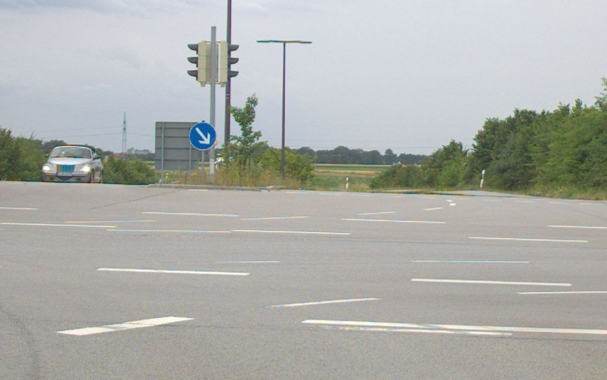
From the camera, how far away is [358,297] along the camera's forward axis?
1626cm

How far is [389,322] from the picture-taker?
14.5m

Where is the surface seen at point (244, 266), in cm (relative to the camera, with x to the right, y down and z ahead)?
(-58, 74, 1904)

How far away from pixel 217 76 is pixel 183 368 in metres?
32.6

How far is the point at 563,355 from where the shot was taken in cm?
1278

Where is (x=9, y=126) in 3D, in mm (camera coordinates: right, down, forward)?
(-12113, -2603, 80074)

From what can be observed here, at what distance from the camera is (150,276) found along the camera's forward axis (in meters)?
17.6

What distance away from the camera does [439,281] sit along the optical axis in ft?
58.5

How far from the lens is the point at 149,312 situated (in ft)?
47.5

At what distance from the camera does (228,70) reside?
144 ft

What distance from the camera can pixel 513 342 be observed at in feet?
43.9

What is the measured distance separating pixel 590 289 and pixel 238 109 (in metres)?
24.4

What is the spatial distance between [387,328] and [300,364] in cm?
212

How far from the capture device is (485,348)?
1303 centimetres

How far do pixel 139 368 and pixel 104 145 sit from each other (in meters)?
56.0

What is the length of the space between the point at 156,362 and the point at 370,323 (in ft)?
9.00

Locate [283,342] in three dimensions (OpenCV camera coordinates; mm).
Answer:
(-131, 1012, 12988)
